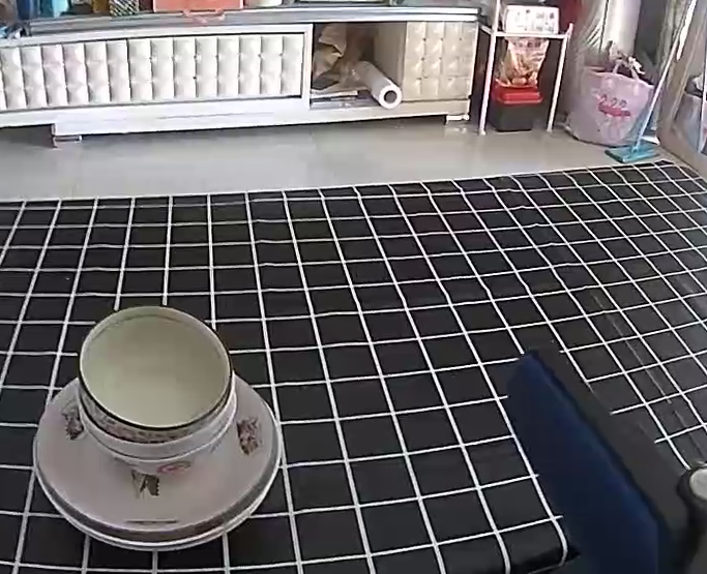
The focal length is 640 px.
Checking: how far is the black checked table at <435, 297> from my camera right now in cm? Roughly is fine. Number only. 69
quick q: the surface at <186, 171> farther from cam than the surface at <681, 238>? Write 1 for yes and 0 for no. 1
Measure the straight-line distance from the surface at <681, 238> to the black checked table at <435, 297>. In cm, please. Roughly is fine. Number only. 41
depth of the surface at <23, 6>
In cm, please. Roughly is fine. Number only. 152
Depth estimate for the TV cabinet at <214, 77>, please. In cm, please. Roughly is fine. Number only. 180
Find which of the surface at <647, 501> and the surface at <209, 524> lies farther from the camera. surface at <209, 524>
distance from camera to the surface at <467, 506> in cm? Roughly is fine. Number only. 48
